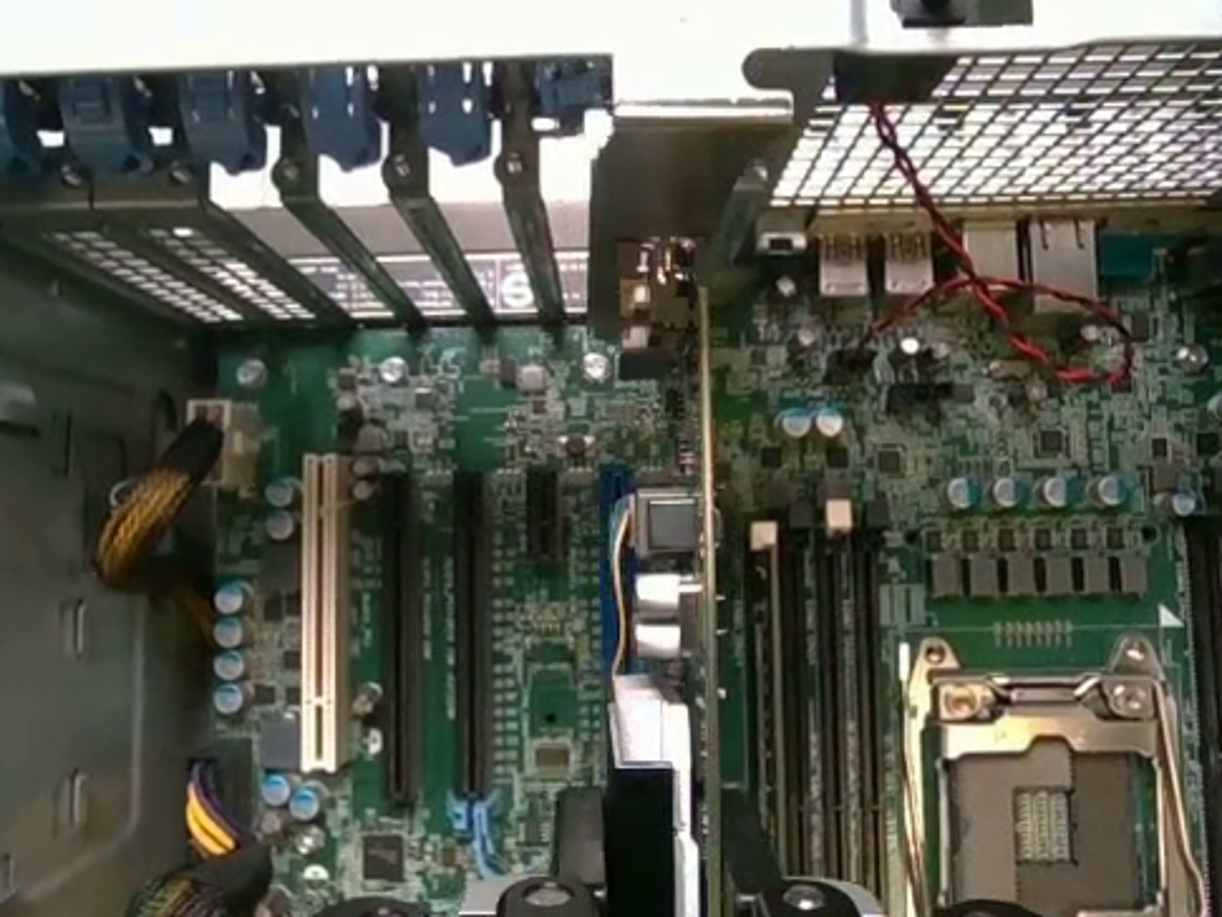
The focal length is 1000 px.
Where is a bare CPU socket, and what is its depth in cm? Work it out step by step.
Pixel: (1046, 802)
Edge pixels: (910, 808), (1182, 804)
Size in pixels = √((1182 − 910)² + (808 − 804)²) = 272 px
Physical size ≈ 7.4 cm
Distance from the camera = focal length × physical size / size in pixels = 1000 × 7.4 / 272 = 27.2 cm
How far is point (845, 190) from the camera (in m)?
0.240
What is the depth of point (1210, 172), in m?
0.230
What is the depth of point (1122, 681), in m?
0.269
